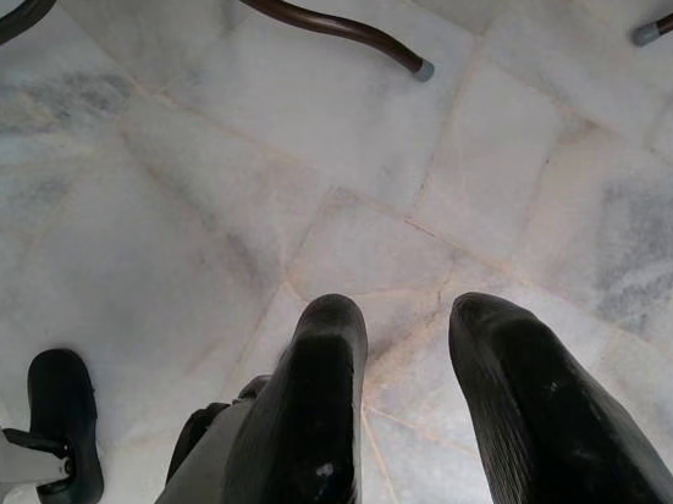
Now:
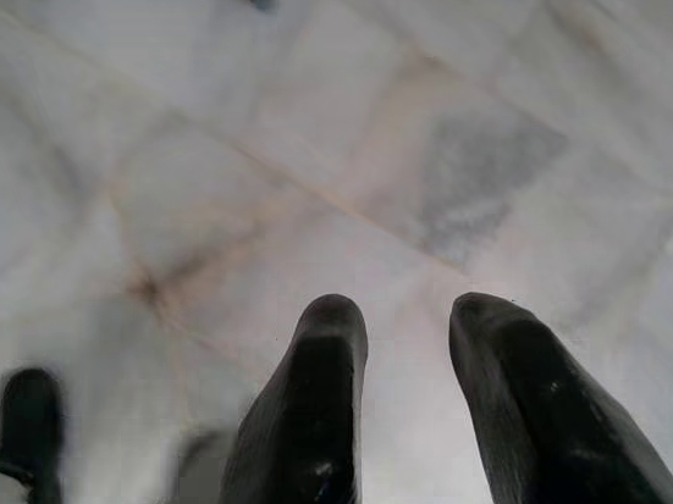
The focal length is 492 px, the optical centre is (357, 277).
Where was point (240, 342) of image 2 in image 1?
[435, 422]
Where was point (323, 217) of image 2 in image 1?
[503, 291]
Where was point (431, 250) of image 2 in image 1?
[611, 318]
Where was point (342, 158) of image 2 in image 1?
[515, 228]
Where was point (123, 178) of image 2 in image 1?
[302, 262]
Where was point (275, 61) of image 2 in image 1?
[434, 130]
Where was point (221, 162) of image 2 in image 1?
[397, 240]
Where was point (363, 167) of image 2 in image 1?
[536, 237]
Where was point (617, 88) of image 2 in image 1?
out of view
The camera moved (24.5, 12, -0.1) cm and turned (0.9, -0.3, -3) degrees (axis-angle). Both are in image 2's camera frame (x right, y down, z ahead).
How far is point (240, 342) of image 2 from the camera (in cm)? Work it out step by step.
In image 1: (435, 422)
Lens distortion: small
Corrected for the turn = (435, 422) rotated by (-0.9, 0.3, 3) degrees = (430, 435)
Disparity in x = 430 - 240 = 190 px
Pixels from centre = 430 - 357 = 73 px
Depth = (focal length * move right - pixels from centre * move ahead) / disparity = (492 * 24.5 - 73 * (-0.1)) / 190 = (12054 - (-7.3)) / 190 = 12061.3 / 190 = 63.5 cm
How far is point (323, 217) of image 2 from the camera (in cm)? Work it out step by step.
In image 1: (503, 291)
Lens distortion: small
Corrected for the turn = (503, 291) rotated by (-0.9, 0.3, 3) degrees = (505, 306)
Disparity in x = 505 - 323 = 182 px
Pixels from centre = 505 - 357 = 148 px
Depth = (focal length * move right - pixels from centre * move ahead) / disparity = (492 * 24.5 - 148 * (-0.1)) / 182 = (12054 - (-14.8)) / 182 = 12068.8 / 182 = 66.3 cm
